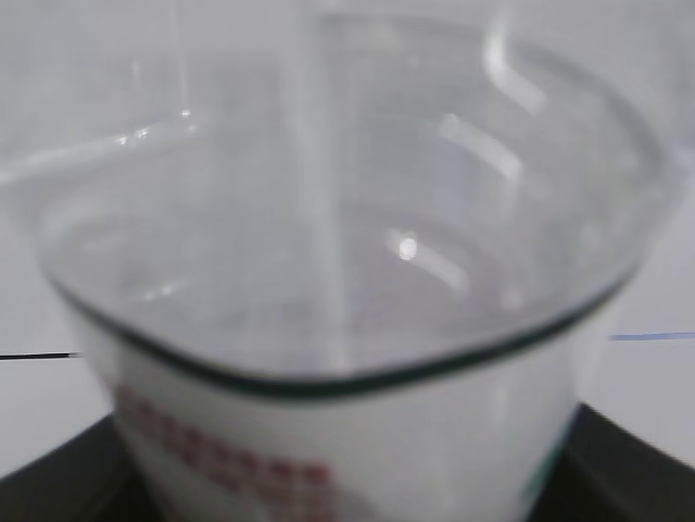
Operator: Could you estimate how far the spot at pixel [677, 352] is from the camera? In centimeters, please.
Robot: 22.8 cm from the camera.
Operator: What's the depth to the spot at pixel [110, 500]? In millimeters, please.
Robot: The camera is 62 mm from the spot at pixel [110, 500].
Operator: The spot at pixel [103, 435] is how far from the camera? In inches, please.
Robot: 3.0 in or so.
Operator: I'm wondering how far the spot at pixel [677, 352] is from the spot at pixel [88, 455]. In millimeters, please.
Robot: I'd say 234 mm.
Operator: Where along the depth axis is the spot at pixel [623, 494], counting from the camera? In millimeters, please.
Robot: Approximately 63 mm.
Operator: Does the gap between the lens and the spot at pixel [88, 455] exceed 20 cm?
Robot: No.
